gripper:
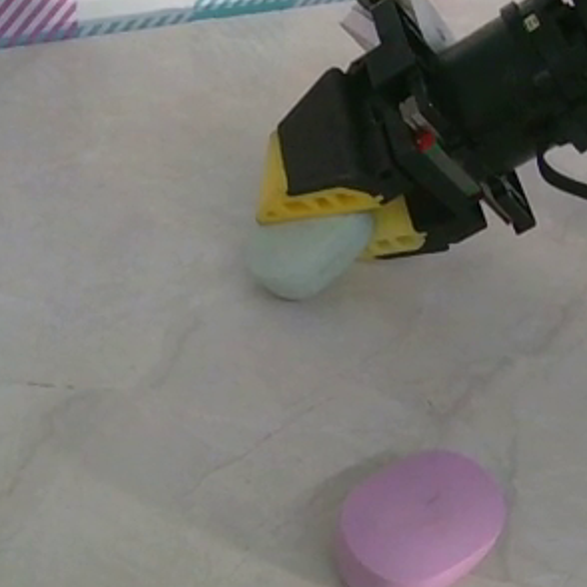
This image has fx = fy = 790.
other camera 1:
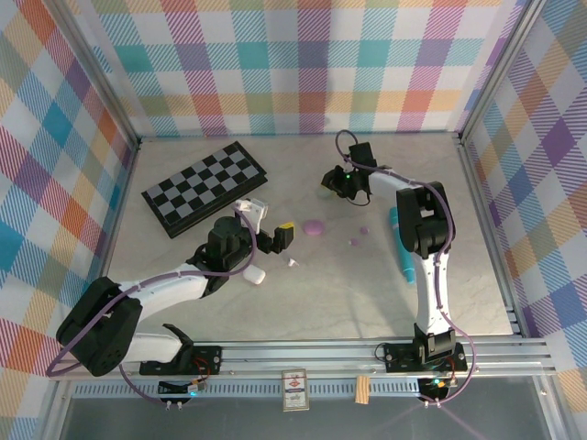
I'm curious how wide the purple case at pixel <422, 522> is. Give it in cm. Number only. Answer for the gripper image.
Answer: 4.1
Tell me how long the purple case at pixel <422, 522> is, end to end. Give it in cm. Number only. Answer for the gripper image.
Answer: 6.1
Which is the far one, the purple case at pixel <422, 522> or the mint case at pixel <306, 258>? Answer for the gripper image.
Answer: mint case
